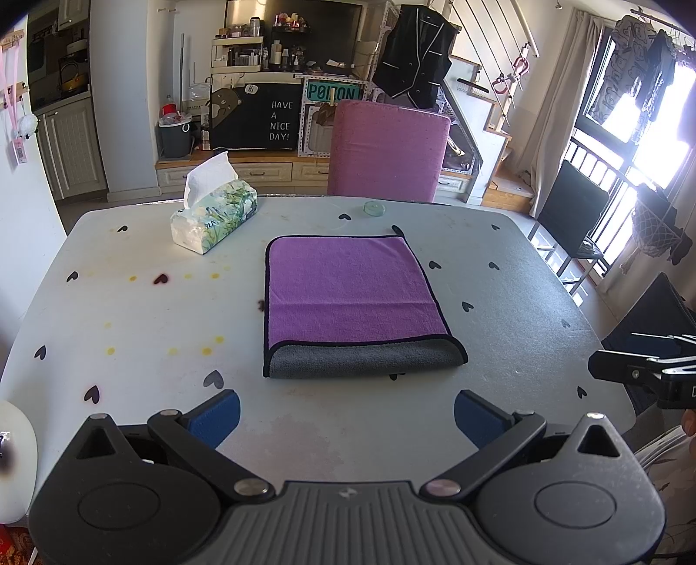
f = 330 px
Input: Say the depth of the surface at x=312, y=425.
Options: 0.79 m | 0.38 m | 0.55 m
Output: 0.38 m
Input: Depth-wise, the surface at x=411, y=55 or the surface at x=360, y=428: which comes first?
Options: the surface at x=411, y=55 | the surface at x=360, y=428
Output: the surface at x=360, y=428
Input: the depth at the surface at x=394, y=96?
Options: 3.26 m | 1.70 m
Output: 1.70 m
